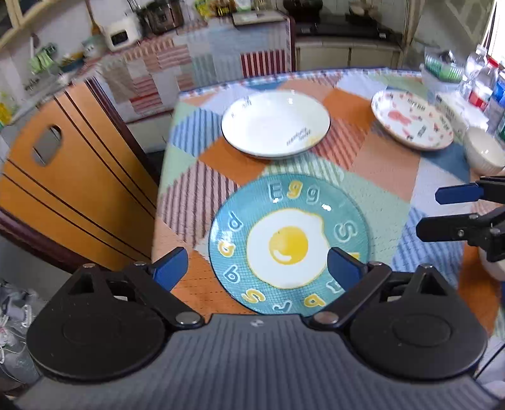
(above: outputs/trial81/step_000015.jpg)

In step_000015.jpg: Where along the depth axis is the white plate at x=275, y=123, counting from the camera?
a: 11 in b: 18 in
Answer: b: 18 in
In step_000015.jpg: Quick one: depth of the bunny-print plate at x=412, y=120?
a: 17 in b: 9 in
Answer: a: 17 in
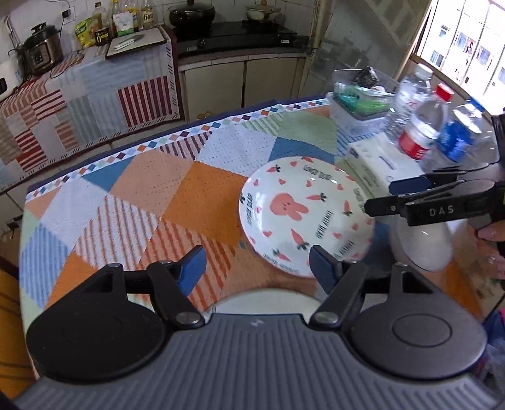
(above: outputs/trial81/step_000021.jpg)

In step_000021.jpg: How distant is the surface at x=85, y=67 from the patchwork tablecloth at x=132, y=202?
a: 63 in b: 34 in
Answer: b: 34 in
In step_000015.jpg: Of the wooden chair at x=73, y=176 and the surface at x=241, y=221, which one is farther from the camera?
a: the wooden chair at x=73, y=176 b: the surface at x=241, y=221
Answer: a: the wooden chair at x=73, y=176
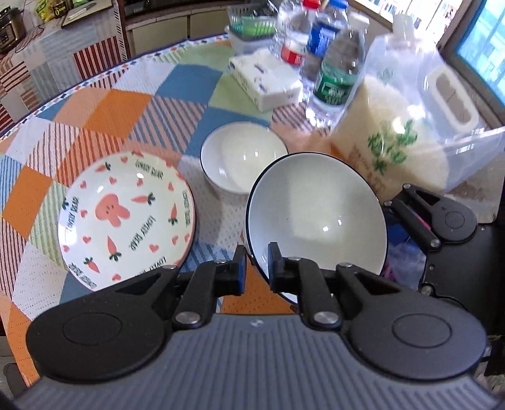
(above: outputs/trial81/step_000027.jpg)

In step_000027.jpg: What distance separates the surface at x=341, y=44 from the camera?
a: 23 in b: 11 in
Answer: b: 11 in
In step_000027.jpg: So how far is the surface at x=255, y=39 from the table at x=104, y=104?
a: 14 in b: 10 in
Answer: a: 14 in
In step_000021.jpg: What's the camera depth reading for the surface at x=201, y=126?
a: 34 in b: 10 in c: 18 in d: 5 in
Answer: c: 18 in
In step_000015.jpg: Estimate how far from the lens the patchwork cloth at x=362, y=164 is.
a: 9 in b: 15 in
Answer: b: 15 in
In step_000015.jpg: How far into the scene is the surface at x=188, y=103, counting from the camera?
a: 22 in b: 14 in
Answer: a: 22 in
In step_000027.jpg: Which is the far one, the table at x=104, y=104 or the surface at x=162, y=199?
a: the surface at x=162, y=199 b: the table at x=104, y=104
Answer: b: the table at x=104, y=104
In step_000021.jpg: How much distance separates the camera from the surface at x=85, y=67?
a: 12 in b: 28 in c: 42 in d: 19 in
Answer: b: 28 in
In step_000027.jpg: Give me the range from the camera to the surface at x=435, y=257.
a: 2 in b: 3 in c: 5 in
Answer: c: 5 in
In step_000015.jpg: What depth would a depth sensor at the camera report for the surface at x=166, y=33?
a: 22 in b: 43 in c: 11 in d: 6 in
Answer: b: 43 in
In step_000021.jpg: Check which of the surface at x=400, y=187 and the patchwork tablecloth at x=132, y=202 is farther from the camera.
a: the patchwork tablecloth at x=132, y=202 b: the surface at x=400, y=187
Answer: a: the patchwork tablecloth at x=132, y=202
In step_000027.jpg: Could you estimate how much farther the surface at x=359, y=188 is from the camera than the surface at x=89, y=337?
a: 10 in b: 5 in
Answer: b: 5 in
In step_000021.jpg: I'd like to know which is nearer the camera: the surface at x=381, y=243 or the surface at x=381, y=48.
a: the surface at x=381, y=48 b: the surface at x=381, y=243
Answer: b: the surface at x=381, y=243
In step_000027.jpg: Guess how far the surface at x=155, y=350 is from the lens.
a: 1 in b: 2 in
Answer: b: 2 in
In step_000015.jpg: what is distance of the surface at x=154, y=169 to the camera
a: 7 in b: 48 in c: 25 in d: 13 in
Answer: c: 25 in
